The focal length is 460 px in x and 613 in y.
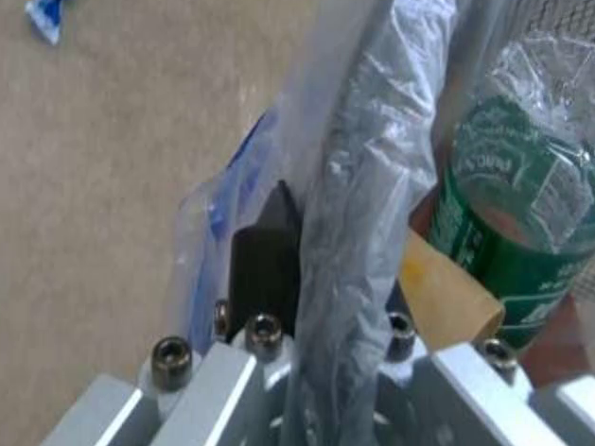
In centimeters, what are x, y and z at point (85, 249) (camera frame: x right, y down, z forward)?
(-23.1, 2.2, 48.9)

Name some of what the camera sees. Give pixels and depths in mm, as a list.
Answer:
- green-labelled bottle [533, 212]: 145 mm

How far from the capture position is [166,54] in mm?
632

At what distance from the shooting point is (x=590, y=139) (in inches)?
5.55

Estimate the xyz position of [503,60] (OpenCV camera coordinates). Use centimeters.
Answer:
(6.3, -3.8, 14.7)

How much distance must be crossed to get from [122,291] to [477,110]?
1.406 ft

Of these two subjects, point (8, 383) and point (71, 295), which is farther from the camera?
point (71, 295)

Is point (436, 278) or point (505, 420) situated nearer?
point (505, 420)

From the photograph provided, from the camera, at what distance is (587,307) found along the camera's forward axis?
0.209 m

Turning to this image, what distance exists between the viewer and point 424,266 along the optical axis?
150 millimetres

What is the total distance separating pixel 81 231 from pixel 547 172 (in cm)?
47.1

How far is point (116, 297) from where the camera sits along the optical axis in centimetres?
48.6

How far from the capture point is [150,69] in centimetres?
61.1

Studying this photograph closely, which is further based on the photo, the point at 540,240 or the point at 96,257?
the point at 96,257

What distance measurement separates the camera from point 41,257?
1.528ft

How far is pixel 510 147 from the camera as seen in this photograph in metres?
0.145

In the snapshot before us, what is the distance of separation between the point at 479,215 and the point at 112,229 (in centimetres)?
44.6

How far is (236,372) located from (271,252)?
0.033 meters
